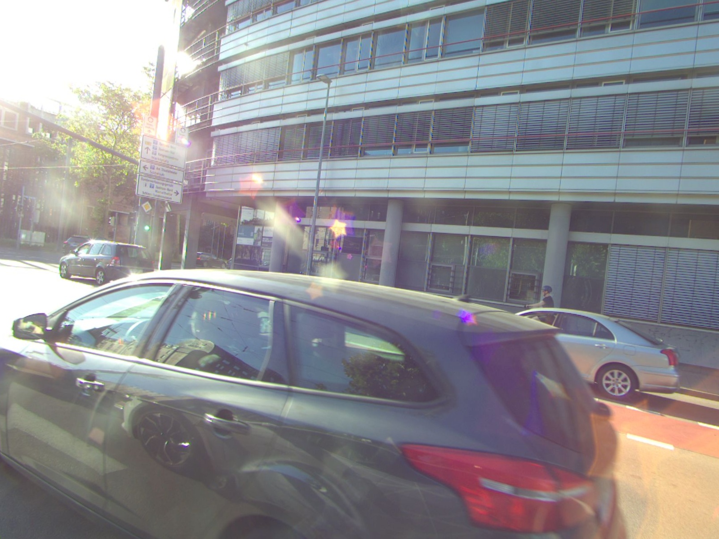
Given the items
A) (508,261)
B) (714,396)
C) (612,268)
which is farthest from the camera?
(508,261)

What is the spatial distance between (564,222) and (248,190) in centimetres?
1377

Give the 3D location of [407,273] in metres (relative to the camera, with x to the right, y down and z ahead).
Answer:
(1.90, 0.16, 17.28)

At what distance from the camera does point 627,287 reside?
1296cm

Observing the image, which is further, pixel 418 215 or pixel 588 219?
pixel 418 215

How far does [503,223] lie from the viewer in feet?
50.1

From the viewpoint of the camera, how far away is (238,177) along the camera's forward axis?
21.5 meters

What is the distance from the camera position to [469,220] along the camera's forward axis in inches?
625

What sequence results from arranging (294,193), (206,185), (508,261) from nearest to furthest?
(508,261), (294,193), (206,185)

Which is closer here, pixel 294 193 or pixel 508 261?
pixel 508 261

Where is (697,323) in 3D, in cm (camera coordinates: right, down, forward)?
(953, 147, 1202)

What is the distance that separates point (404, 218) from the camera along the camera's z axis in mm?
17417

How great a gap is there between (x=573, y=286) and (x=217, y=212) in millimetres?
21979

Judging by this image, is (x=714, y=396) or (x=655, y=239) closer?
(x=714, y=396)

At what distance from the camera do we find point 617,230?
43.8ft

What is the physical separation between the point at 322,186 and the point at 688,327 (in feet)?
43.7

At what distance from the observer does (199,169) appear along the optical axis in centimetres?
2741

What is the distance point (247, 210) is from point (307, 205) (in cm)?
571

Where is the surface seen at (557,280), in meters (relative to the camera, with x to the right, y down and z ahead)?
(6.10, 0.34, 13.40)

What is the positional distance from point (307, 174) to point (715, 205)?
1388cm

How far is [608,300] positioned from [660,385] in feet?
20.9

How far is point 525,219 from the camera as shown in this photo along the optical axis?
14.9 m

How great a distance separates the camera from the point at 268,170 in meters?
20.2
